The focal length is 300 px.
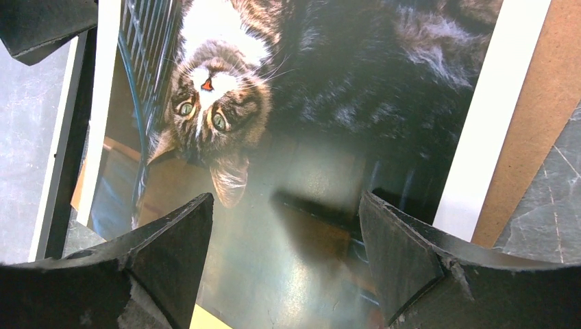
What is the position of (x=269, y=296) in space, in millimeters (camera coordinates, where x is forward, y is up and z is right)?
(176, -78, -12)

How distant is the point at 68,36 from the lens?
239mm

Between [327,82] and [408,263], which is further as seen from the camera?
[327,82]

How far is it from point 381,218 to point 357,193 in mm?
43

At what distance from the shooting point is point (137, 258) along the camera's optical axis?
74mm

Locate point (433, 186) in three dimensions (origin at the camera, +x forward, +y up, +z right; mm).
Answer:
(139, -10, 68)

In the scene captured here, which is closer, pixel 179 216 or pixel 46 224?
pixel 179 216

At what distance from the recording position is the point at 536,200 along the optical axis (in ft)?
0.399

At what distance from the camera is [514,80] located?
12.7 cm

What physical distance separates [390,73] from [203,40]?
137 millimetres

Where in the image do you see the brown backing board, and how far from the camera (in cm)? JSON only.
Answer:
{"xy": [541, 123], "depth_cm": 12.1}

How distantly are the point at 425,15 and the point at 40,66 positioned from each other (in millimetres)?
393

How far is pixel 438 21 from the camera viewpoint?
14.2 centimetres

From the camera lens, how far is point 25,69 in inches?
13.59

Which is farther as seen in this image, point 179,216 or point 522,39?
point 522,39

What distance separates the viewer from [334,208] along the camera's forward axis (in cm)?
16.1

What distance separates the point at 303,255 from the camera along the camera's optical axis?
0.168 meters

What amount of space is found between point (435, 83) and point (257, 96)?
10.2 cm
